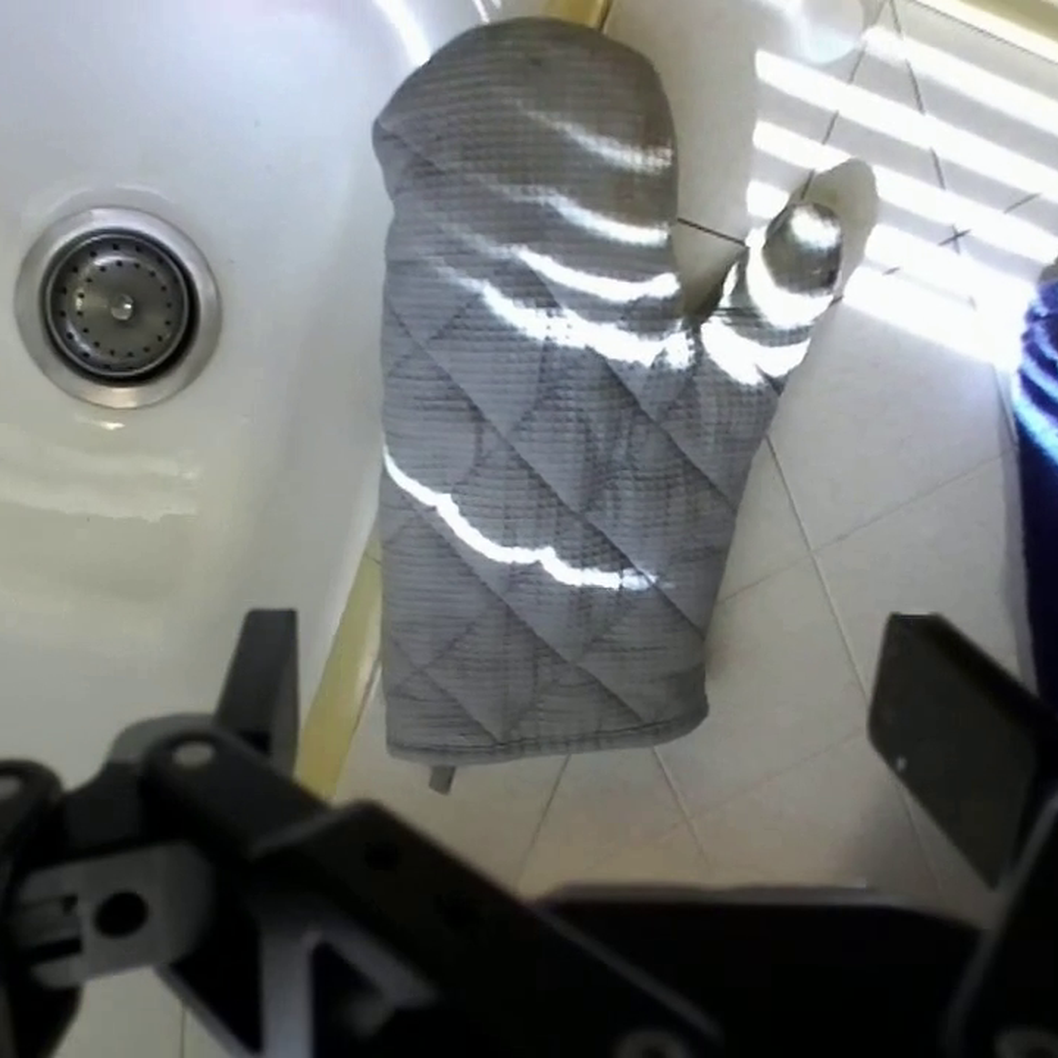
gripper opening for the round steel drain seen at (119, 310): 11 cm.
